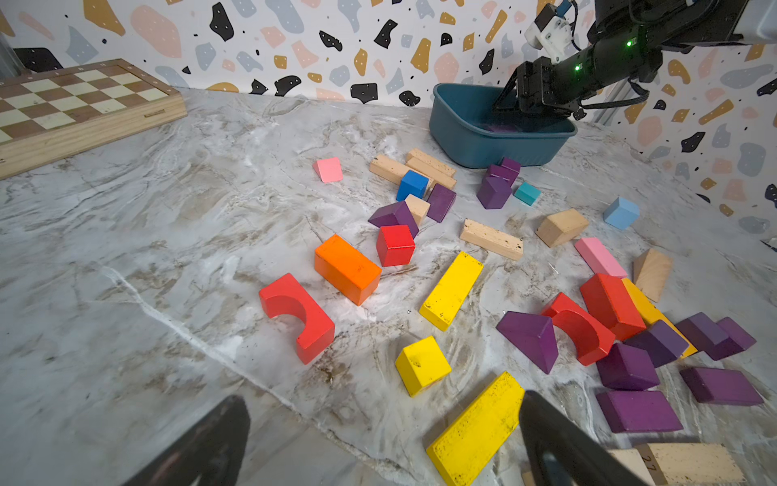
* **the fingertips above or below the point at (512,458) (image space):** Above.
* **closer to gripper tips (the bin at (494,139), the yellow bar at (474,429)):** The yellow bar.
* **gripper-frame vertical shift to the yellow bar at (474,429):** Down 0.101 m.
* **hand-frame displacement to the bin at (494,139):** Right 0.164 m; up 0.043 m; forward 0.369 m.
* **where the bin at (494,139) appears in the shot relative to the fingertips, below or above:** Above.
